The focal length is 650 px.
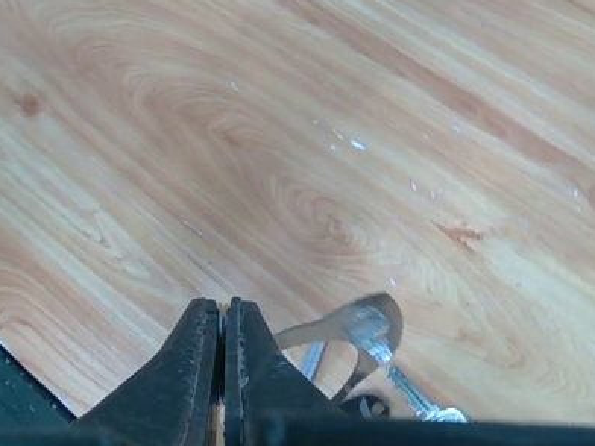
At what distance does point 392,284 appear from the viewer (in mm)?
347

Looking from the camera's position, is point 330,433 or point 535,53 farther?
point 535,53

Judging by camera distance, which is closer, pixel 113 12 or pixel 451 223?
pixel 451 223

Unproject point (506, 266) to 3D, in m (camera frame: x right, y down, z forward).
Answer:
(0.106, 0.022, 0.349)

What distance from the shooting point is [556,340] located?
33.8cm

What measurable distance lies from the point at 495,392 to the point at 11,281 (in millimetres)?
264

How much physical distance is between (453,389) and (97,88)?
0.855 ft

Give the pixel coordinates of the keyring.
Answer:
(360, 320)

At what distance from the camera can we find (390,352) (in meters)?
0.337

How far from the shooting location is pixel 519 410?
330 millimetres

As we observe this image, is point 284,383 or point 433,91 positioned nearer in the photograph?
point 284,383

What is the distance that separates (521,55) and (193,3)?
7.56 inches

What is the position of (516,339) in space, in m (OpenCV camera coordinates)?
(0.108, 0.058, 0.338)

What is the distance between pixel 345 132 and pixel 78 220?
0.522 feet

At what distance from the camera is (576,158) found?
0.363 meters

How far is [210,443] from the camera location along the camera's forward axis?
0.279 ft

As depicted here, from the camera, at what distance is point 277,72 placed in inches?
15.03

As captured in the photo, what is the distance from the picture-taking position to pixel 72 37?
1.289 ft
